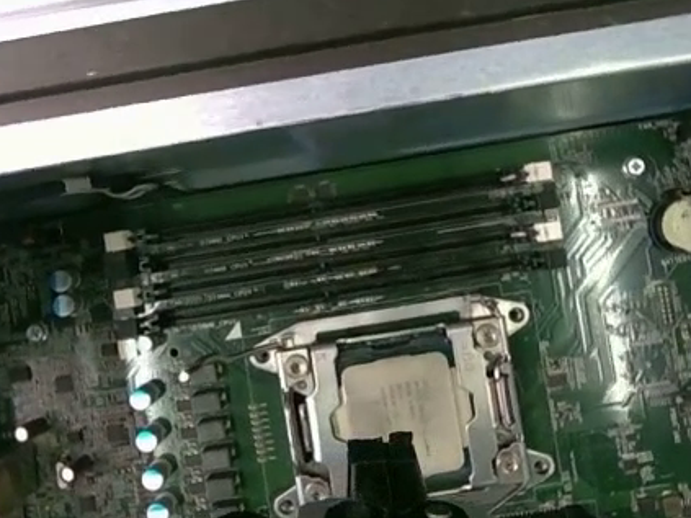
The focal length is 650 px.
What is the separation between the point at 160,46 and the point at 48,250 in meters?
0.177

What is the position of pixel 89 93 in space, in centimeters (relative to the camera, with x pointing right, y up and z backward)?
(-3.6, 2.3, -8.9)

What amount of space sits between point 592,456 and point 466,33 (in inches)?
7.80

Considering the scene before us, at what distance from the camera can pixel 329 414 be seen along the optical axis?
23.4 centimetres

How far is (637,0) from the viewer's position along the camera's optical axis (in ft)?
0.286

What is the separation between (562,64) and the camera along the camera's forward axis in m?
0.088

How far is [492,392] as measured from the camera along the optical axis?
234mm

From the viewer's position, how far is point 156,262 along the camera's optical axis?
0.771 feet

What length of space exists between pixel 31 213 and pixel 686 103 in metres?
0.232

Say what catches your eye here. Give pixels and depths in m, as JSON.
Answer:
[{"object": "cpu", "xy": [401, 409], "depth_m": 0.232}]

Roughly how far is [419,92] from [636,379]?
19.1cm

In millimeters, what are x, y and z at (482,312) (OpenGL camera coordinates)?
(50, -19, -237)

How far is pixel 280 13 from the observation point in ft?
0.286

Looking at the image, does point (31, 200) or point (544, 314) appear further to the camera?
point (544, 314)

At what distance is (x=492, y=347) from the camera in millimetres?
233

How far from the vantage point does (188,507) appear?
0.795ft

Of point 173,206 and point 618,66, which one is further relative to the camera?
point 173,206

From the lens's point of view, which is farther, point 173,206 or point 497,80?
point 173,206
